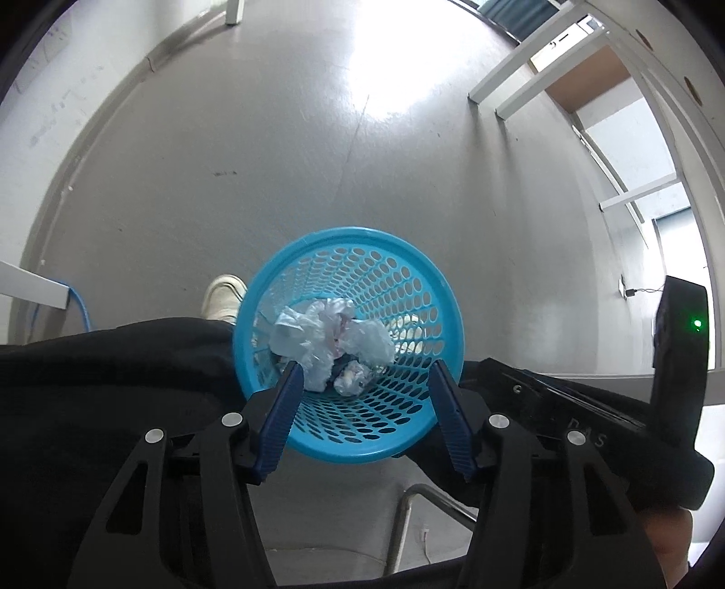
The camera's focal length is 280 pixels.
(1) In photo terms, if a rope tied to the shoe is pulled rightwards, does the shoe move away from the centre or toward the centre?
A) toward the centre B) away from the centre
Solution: A
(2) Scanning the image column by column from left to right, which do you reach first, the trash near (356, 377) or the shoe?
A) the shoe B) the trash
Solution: A
